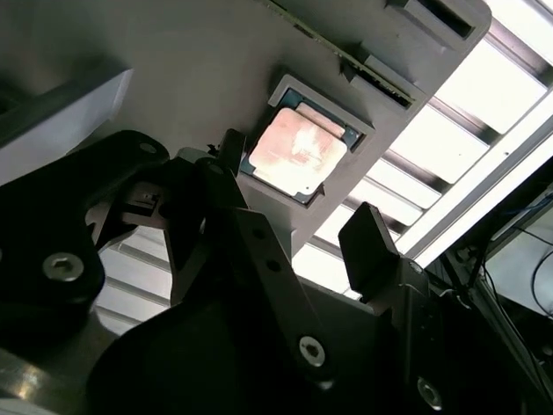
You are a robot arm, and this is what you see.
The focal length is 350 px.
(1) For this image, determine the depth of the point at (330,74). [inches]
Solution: 7.0in, roughly.
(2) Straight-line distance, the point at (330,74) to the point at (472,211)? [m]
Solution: Estimated: 0.138m.
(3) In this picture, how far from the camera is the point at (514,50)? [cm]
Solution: It's about 17.7cm away.
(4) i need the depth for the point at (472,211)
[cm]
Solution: Depth: 23.4cm.
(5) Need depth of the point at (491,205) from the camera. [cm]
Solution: Its depth is about 23.1cm.
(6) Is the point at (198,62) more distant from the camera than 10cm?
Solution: yes
